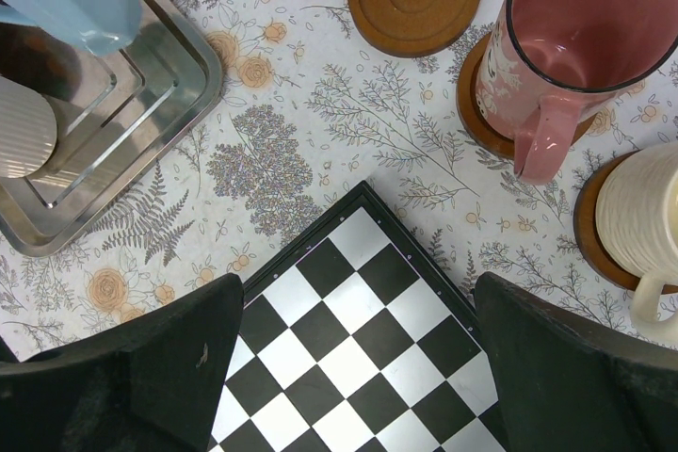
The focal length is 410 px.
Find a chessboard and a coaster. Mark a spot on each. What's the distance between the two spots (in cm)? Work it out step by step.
Chessboard: at (361, 376), depth ≈ 31.6 cm
Coaster: at (411, 28), depth ≈ 33.1 cm
Gap across the image ≈ 28.1 cm
Depth gap = 33.1 − 31.6 = 1.5 cm
Distance = √(gap across the image² + depth gap²) = √(28.1² + 1.5²) = 28.1 cm
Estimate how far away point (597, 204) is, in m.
0.300
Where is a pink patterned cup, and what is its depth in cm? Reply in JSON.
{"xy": [574, 49], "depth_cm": 29.9}
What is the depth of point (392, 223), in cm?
31.6
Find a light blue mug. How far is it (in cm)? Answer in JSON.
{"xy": [94, 24], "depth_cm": 26.9}
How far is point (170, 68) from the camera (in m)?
0.365
